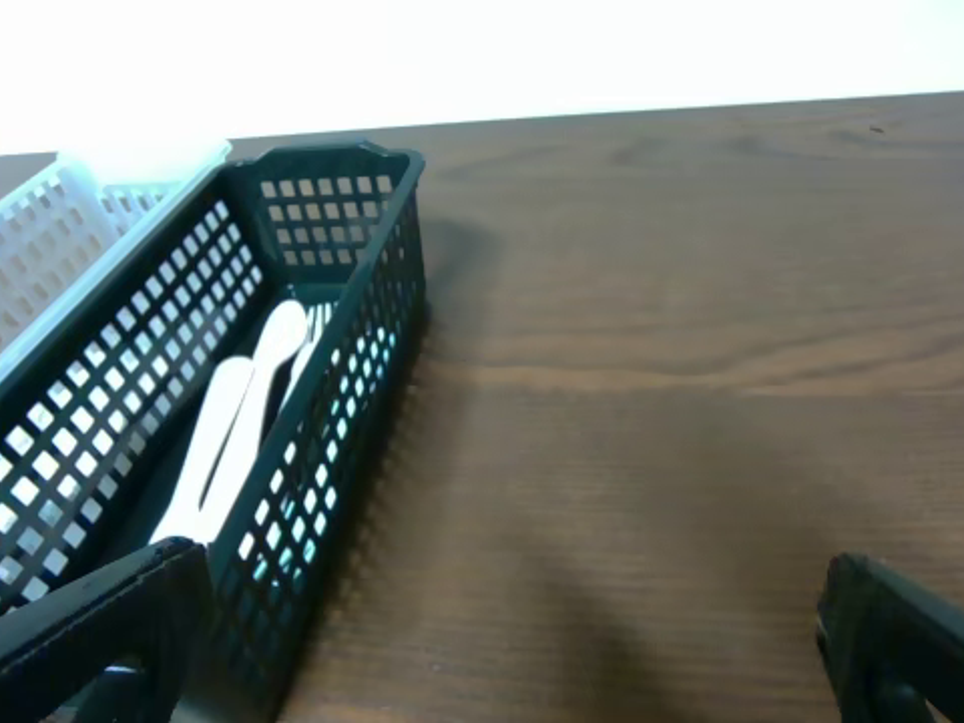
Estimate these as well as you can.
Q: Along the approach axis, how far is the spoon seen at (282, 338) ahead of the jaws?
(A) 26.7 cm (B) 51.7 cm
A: (A) 26.7 cm
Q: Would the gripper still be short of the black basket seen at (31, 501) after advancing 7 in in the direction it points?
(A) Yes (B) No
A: (B) No
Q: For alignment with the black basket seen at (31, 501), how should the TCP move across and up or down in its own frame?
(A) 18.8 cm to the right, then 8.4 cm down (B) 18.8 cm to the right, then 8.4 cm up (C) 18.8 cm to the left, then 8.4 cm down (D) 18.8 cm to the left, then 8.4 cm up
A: (C) 18.8 cm to the left, then 8.4 cm down
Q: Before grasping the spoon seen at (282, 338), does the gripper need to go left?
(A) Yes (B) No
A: (A) Yes
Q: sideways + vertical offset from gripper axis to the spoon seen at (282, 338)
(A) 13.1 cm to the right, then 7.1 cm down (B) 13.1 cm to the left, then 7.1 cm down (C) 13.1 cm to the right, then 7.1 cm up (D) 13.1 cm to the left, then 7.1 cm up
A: (B) 13.1 cm to the left, then 7.1 cm down
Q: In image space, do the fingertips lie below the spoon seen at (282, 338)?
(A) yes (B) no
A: (A) yes
